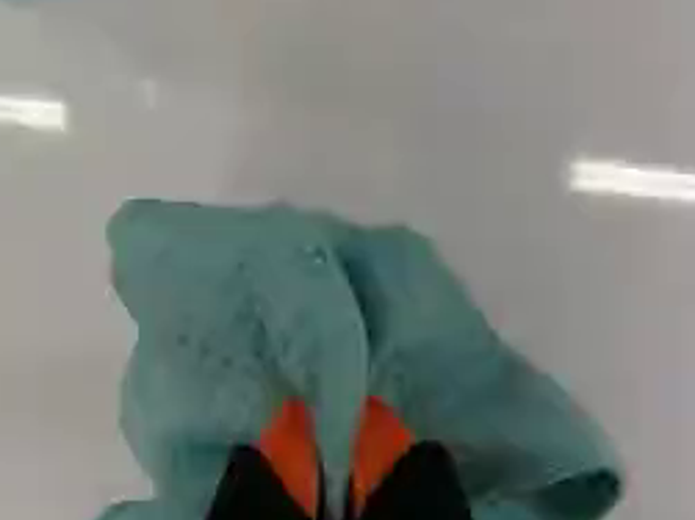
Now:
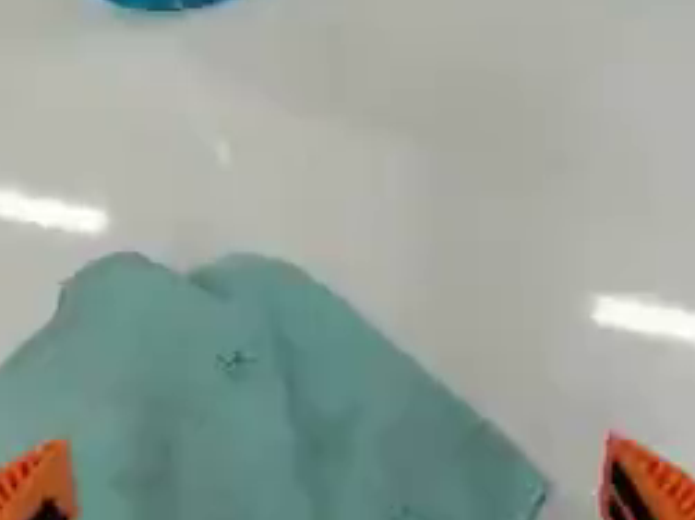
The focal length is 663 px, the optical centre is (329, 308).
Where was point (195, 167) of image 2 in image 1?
[84, 151]
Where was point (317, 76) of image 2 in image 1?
[201, 40]
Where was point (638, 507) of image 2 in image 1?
moved
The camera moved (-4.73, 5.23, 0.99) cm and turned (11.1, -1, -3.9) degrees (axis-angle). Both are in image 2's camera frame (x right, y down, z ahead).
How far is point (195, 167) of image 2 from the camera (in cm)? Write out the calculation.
Match in image 1: (84, 151)
Lens distortion: small
With the camera's turn undone = (84, 151) rotated by (-11.1, 1, 3.9) degrees = (110, 268)
Parallax in y = 268 - 167 = 101 px
Pixels from centre = 268 - 308 = -40 px
Depth = (focal length × move down - pixels from centre × move ahead) / parallax = (663 × 5.23 - (-40) × 0.99) / 101 = (3467.49 - (-39.6)) / 101 = 3507.09 / 101 = 34.7 cm
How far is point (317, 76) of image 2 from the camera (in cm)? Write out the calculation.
Match in image 1: (201, 40)
Lens distortion: small
With the camera's turn undone = (201, 40) rotated by (-11.1, 1, 3.9) degrees = (233, 174)
Parallax in y = 174 - 76 = 98 px
Pixels from centre = 174 - 308 = -134 px
Depth = (focal length × move down - pixels from centre × move ahead) / parallax = (663 × 5.23 - (-134) × 0.99) / 98 = (3467.49 - (-132.66)) / 98 = 3600.15 / 98 = 36.7 cm
